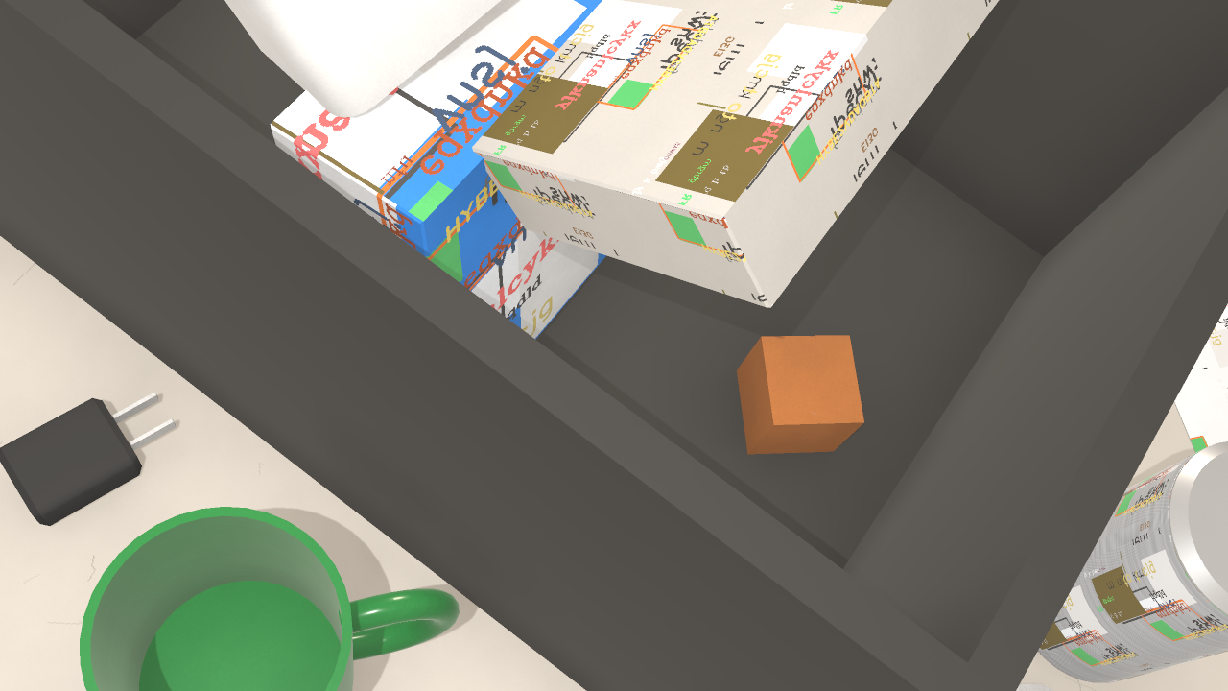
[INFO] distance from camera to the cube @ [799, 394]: 0.51 m
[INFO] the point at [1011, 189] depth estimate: 0.58 m
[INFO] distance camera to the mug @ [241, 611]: 0.48 m
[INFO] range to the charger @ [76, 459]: 0.48 m
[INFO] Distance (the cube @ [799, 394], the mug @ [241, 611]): 0.23 m
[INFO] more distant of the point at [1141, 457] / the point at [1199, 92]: the point at [1199, 92]
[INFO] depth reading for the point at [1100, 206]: 0.55 m
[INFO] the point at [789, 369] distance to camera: 0.52 m
